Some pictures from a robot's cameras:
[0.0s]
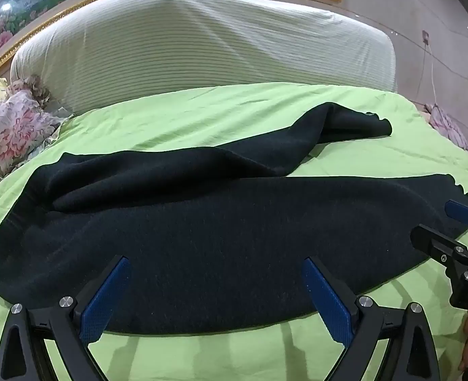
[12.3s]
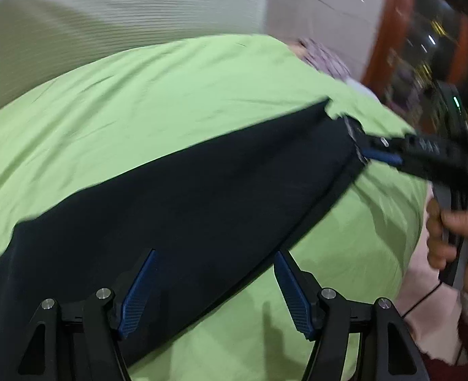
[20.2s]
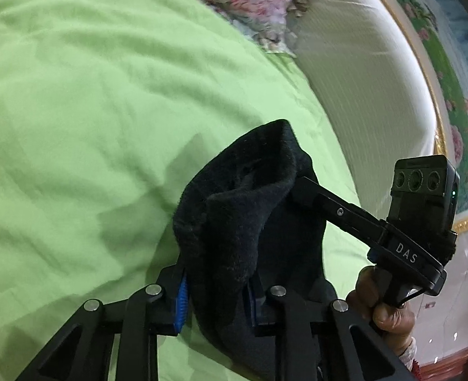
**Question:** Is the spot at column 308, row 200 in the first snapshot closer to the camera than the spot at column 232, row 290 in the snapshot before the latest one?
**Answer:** No

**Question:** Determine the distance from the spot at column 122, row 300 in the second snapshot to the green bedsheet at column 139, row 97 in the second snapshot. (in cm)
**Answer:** 30.2 cm

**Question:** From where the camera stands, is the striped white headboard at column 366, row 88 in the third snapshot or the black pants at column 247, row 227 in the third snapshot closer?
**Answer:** The black pants

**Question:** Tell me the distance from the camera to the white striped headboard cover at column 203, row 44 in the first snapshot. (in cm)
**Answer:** 46.5 cm

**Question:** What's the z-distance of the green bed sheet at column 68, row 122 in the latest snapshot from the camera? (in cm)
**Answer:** 8.8 cm

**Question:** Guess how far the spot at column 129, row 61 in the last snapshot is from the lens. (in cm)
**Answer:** 12.5 cm

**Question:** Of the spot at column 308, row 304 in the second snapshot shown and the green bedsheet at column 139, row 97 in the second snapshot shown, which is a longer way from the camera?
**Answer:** The green bedsheet at column 139, row 97 in the second snapshot shown

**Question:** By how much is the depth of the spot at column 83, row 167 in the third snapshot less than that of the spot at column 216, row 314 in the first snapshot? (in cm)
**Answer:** 4.9 cm

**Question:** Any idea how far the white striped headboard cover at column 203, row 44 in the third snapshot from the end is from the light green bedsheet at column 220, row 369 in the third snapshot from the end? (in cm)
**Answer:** 63.8 cm

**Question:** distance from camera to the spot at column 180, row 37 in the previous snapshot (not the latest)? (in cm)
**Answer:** 42.3 cm

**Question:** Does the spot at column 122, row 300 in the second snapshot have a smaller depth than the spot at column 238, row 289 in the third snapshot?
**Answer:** Yes

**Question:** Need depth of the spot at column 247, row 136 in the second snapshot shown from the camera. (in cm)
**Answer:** 22.4 cm

